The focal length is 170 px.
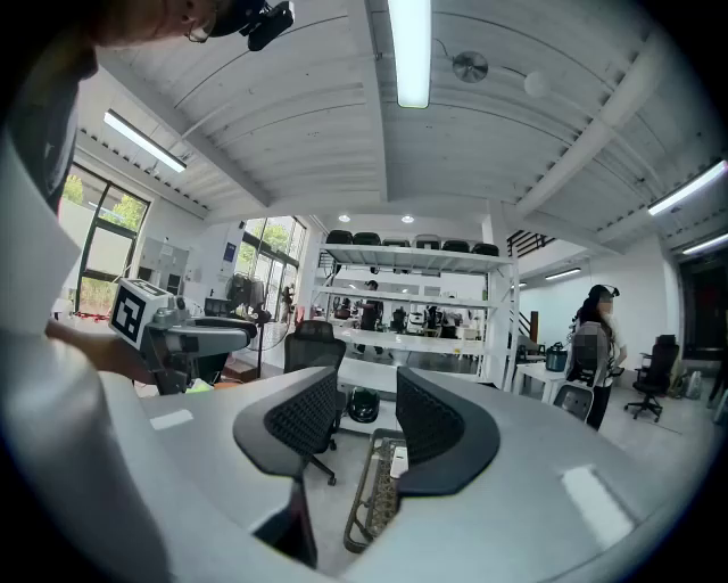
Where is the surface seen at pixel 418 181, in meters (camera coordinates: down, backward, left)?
(-1.296, -1.898, -0.647)

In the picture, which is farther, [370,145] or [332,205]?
[332,205]

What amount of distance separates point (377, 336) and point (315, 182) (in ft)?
6.82

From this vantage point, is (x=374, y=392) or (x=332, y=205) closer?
(x=374, y=392)

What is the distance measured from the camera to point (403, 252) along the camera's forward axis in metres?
1.48

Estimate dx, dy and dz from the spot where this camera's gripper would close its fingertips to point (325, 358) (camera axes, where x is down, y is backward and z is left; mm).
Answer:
(539, -1218, 321)

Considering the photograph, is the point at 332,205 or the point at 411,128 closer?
the point at 411,128

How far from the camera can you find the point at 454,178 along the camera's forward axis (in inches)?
68.18

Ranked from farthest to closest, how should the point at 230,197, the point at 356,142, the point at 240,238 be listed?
1. the point at 240,238
2. the point at 230,197
3. the point at 356,142

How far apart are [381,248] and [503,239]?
165.5cm

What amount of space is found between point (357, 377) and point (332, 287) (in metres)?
0.87

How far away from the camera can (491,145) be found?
1154 mm

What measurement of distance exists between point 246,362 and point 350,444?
2.02 m

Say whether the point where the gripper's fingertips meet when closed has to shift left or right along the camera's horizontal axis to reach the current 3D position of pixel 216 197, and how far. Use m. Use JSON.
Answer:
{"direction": "left", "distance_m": 2.709}

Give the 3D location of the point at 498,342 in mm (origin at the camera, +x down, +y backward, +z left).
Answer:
(643, -1620, -1513)

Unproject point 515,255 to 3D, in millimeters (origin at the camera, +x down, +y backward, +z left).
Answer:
(-292, -1340, -1451)

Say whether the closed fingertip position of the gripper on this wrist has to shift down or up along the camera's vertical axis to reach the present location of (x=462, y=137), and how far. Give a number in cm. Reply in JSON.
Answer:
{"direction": "up", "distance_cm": 144.2}

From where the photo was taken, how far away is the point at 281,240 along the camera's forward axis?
5.98m

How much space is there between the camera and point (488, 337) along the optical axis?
1.72 m

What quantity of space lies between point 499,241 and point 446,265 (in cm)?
83.7

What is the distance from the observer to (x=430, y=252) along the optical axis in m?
1.46

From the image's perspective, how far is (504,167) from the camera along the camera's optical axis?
1365 millimetres

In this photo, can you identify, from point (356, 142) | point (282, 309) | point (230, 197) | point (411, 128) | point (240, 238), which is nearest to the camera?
point (411, 128)

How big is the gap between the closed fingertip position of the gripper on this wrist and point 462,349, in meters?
1.53

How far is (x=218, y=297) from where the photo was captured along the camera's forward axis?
3418 mm

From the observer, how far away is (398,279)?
745.0 centimetres

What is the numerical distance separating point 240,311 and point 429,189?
4889 millimetres
